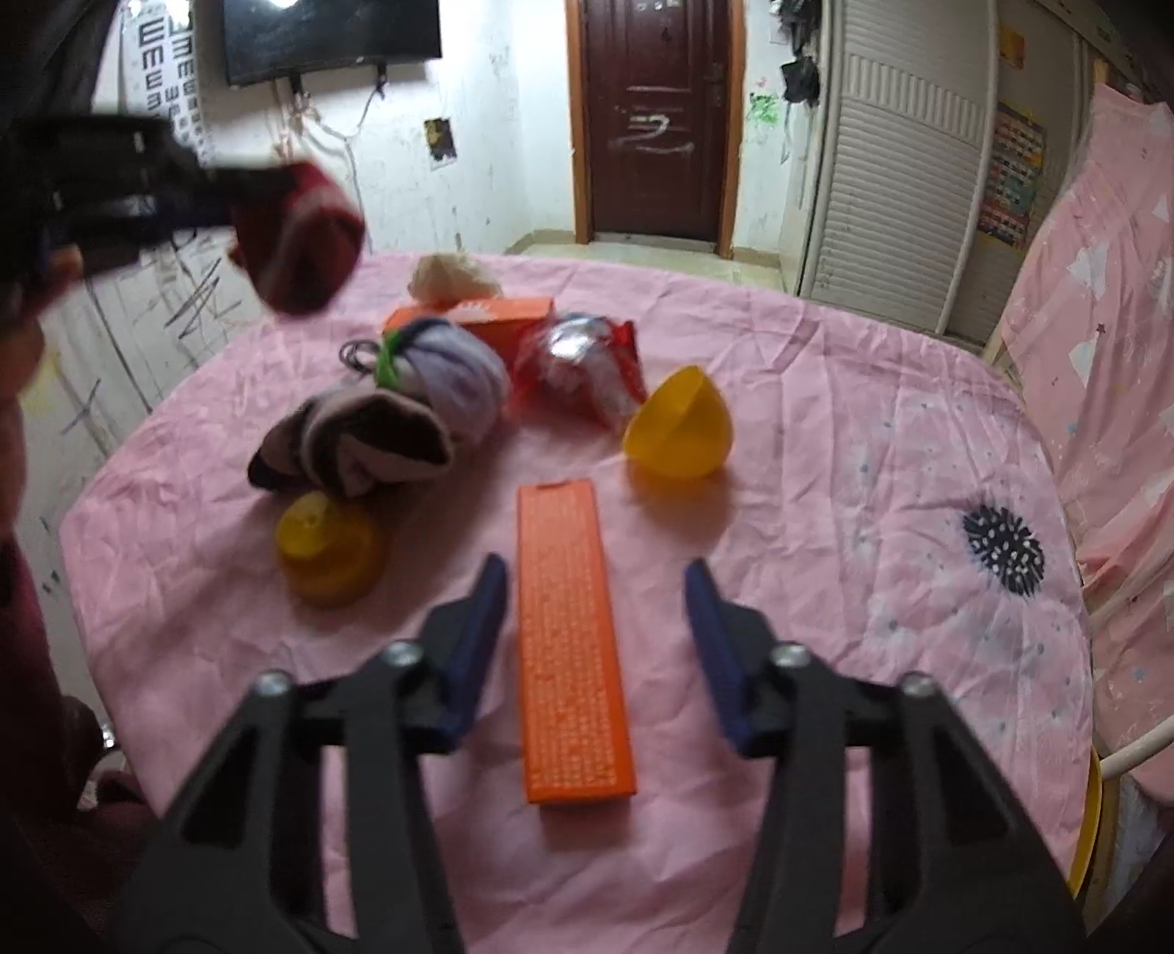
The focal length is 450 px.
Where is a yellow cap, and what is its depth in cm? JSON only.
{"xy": [327, 547], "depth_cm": 12.3}
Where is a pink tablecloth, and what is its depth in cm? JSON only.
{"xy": [844, 588], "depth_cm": 13.1}
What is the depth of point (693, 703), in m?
0.11
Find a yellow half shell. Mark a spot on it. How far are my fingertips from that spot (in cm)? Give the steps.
Where the fingertips would meet: pixel (598, 587), depth ≈ 12.9 cm
Yellow half shell: pixel (679, 434), depth ≈ 15.4 cm
Forward = object depth - fingertip depth = 15.4 - 12.9 = 2.5 cm
Right of the fingertips ≈ 2.8 cm
Down from the fingertips ≈ -4.6 cm
Total distance = sqrt(forward^2 + right^2 + down^2) = sqrt(2.5^2 + 2.8^2 + (-4.6)^2) = 5.9 cm
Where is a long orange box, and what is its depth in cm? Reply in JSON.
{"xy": [569, 654], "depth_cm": 10.0}
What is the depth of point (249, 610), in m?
0.12
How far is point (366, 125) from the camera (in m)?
1.02
